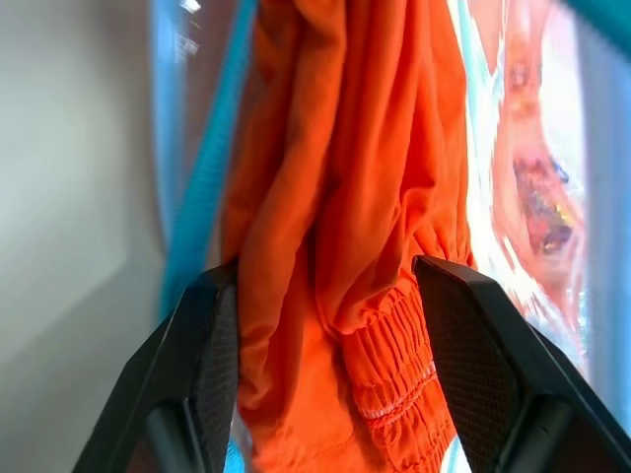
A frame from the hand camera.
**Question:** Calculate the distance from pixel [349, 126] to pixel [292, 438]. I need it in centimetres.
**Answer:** 8.0 cm

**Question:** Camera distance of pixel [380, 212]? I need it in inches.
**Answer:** 3.5 in

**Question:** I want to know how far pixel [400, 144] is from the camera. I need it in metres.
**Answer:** 0.090 m

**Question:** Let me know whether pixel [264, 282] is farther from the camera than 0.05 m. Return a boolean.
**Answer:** true

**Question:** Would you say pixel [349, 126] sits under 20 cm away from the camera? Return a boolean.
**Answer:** true

